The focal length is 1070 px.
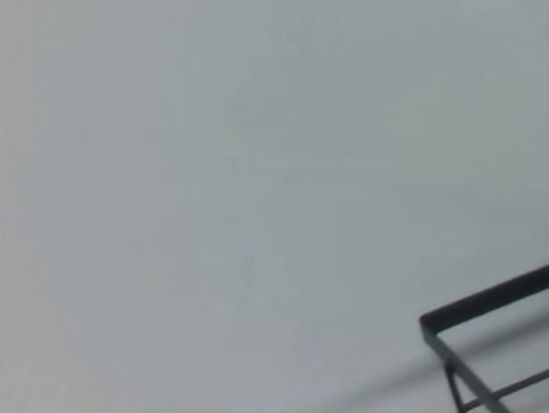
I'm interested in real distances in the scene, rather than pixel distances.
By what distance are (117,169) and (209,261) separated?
0.223 ft

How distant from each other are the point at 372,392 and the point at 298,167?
142 millimetres

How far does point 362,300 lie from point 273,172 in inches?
3.57

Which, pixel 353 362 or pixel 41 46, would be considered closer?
pixel 41 46

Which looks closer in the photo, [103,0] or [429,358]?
[103,0]

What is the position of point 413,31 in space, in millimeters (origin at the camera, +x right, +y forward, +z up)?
(69, 531, 88)

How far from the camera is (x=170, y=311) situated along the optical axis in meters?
0.552

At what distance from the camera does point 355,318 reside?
57.9 cm

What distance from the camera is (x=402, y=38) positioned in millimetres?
531

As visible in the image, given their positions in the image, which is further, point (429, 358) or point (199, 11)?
point (429, 358)

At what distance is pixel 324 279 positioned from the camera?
566mm

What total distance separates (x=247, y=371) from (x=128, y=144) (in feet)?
0.464

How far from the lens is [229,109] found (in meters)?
0.522

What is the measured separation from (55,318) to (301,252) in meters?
0.125

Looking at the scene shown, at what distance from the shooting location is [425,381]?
23.78 inches

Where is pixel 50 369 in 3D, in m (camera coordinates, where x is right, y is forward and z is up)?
(-0.110, 0.549, -0.080)

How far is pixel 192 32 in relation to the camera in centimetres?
50.5

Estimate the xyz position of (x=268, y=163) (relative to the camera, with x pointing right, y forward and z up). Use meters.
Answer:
(-0.003, 0.536, 0.021)

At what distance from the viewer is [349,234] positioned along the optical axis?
0.561 metres

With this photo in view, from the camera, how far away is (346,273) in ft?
1.865

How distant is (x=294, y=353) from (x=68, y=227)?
0.139 m
